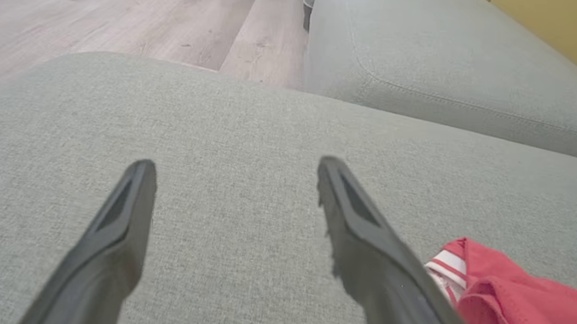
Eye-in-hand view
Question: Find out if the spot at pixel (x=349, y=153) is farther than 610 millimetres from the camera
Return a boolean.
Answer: false

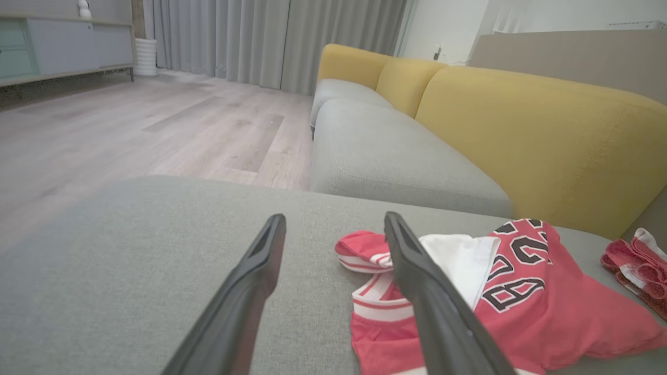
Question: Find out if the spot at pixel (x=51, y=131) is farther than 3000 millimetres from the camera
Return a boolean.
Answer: false

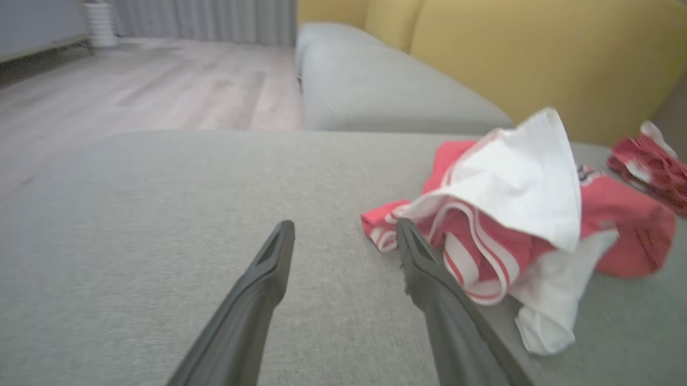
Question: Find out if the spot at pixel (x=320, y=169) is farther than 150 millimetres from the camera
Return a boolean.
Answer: true

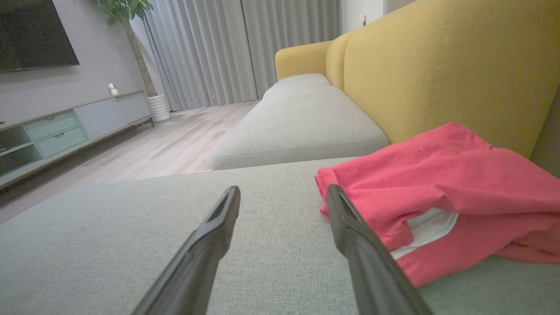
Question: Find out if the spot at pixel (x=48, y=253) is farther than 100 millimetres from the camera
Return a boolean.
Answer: true

